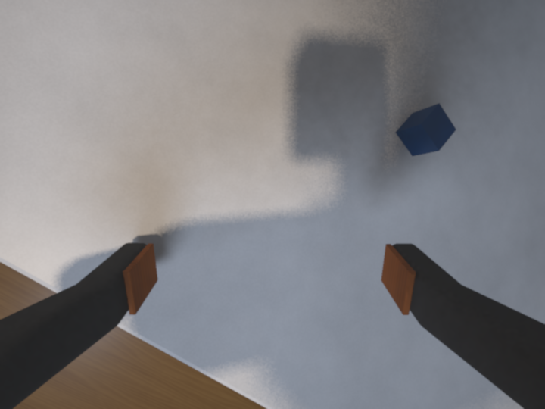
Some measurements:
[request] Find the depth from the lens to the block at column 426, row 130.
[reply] 156 mm
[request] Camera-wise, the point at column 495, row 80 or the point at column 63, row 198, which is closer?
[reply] the point at column 63, row 198
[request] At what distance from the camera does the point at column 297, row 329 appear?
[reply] 148 mm
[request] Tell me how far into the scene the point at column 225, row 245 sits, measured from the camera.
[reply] 136 mm
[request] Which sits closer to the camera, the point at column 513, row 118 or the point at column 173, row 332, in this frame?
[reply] the point at column 173, row 332
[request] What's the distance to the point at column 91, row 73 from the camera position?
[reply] 118 mm
